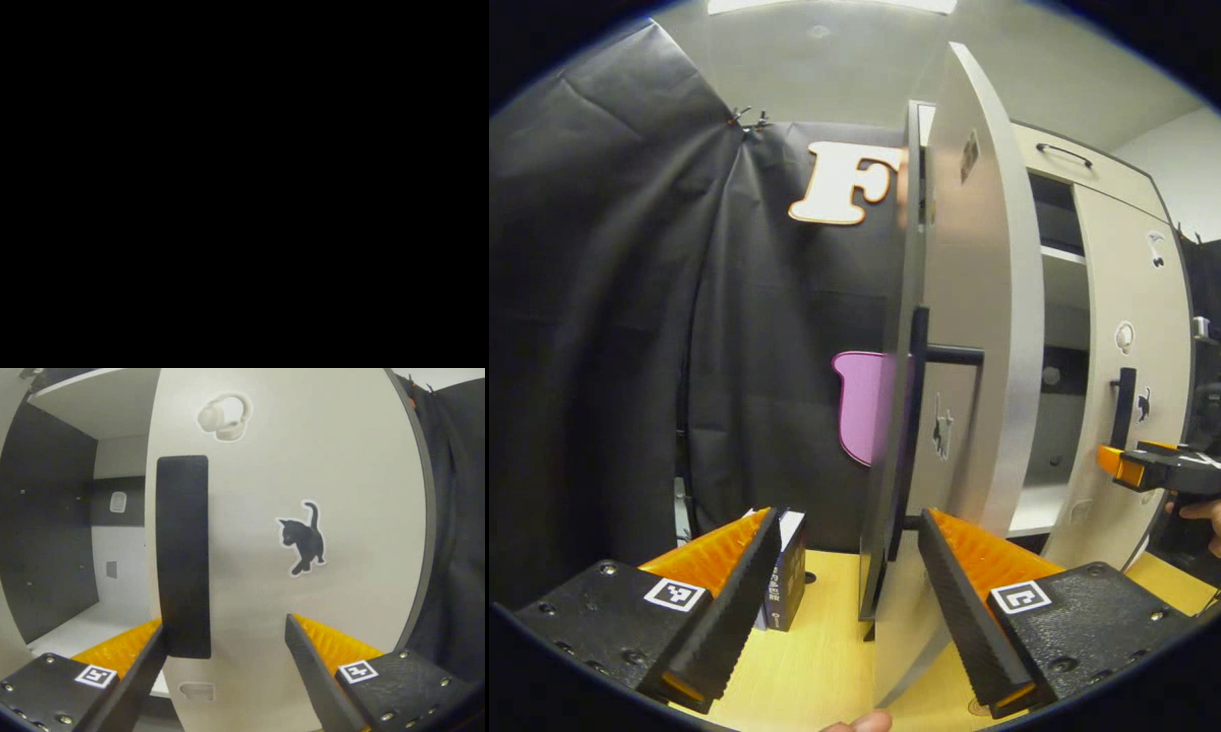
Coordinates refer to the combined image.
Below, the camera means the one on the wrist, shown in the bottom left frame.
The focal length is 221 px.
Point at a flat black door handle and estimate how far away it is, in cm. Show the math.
Position in the image: (182, 551)
Edge pixels: (156, 557), (208, 557)
Size in pixels = 208 - 156 = 52 px
Real size ~ 3.0 cm
Depth = focal length * real size / size in pixels = 221 * 3.0 / 52 = 12.8 cm
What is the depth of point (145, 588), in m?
0.442
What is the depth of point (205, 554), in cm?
12.2
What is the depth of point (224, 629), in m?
0.153
